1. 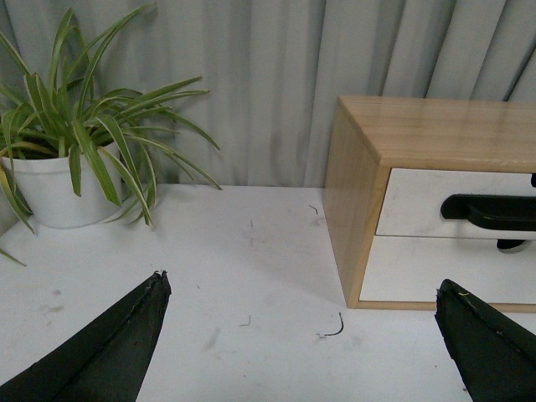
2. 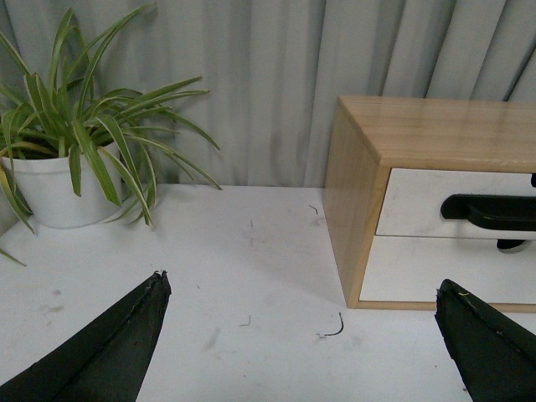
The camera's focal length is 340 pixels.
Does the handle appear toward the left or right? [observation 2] right
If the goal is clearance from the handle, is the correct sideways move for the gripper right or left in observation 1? left
